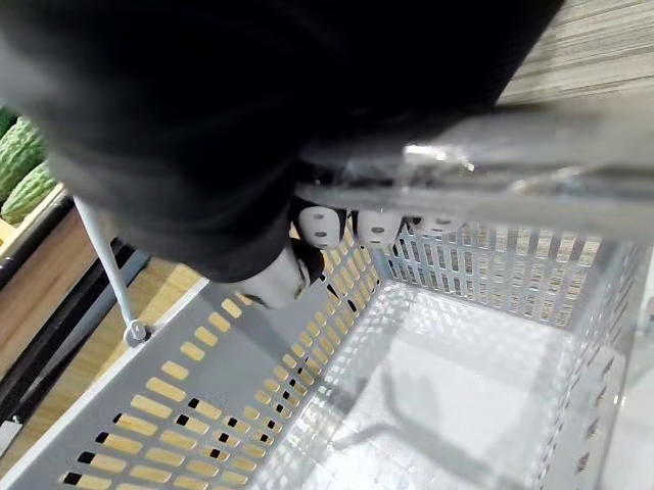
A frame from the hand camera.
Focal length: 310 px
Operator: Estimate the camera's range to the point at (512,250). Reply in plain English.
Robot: The camera is 24.4 centimetres from the point at (512,250).
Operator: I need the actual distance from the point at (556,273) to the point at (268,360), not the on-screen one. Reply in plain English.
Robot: My estimate is 23.9 centimetres.
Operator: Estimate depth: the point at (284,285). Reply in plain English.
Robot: The camera is 9.9 centimetres from the point at (284,285).
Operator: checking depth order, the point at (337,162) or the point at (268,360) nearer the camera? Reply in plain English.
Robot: Pretty sure it's the point at (337,162).
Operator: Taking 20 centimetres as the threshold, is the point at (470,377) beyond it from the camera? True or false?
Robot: True.
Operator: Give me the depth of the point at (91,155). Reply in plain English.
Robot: I'd say 5.0 centimetres.
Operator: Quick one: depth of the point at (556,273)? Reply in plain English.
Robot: About 23.8 centimetres from the camera.
